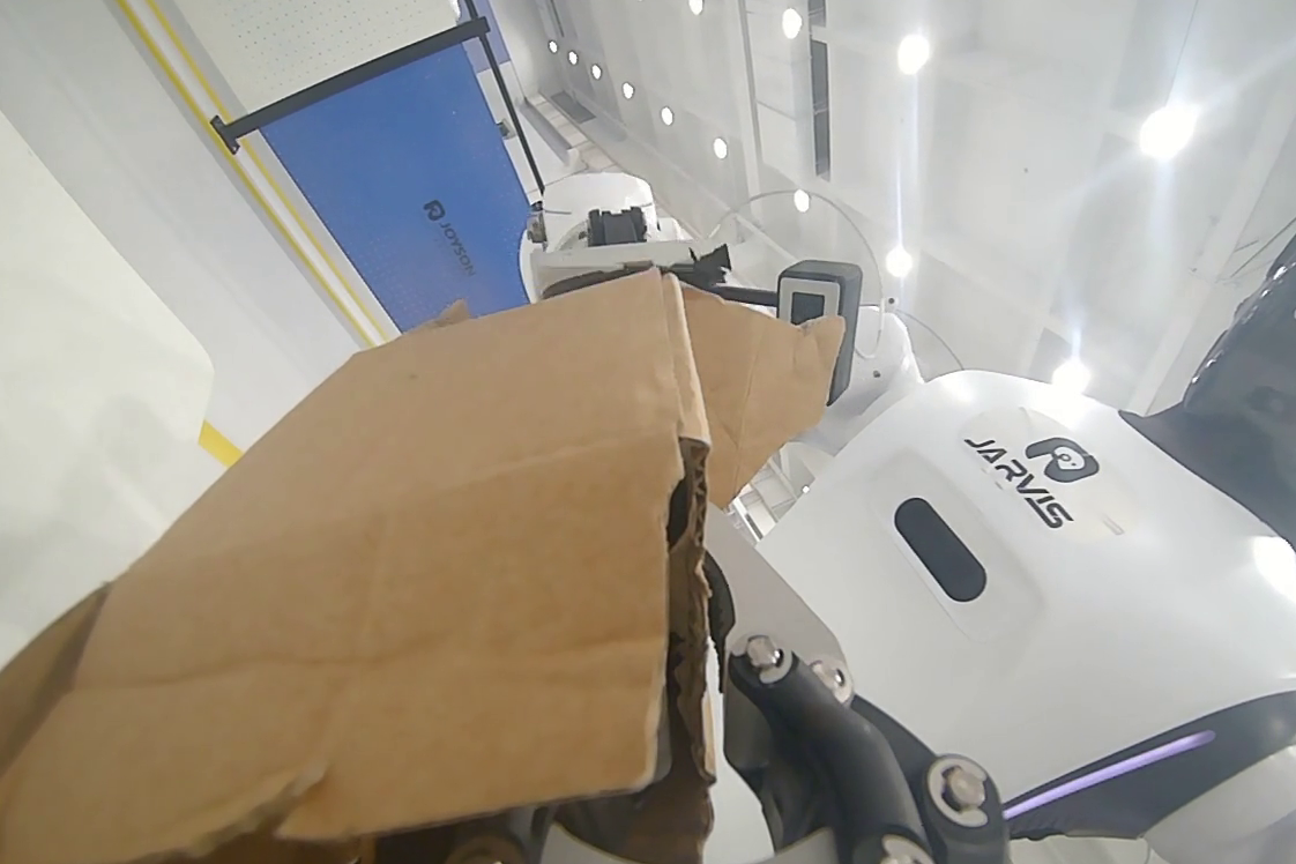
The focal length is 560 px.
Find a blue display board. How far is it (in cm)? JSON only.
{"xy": [403, 164], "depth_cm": 231.7}
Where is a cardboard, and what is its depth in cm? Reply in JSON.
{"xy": [439, 601], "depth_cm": 7.0}
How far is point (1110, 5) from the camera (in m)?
2.854
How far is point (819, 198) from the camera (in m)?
5.363
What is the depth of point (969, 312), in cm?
473.2
